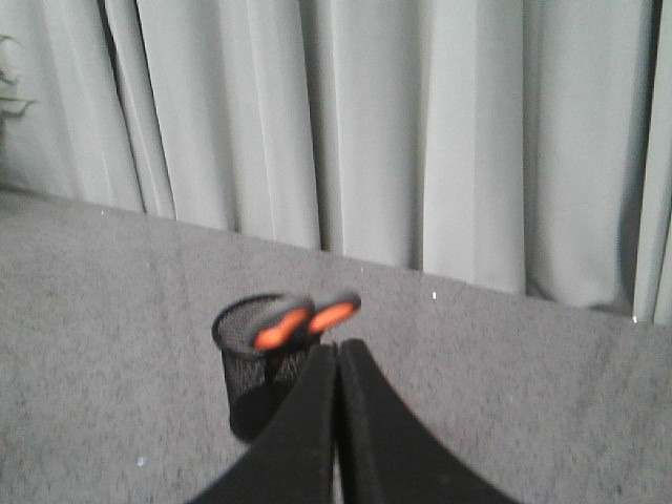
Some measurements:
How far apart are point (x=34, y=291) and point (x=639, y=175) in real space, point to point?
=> 727 millimetres or so.
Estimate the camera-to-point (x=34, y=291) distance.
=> Point (x=34, y=291) sits about 650 millimetres away.
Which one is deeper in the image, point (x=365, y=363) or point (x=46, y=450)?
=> Point (x=46, y=450) is further away.
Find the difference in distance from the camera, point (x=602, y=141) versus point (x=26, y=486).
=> That's about 171 millimetres.
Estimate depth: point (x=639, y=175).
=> Roughly 563 millimetres from the viewpoint.
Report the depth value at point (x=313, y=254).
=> It's about 730 millimetres away.
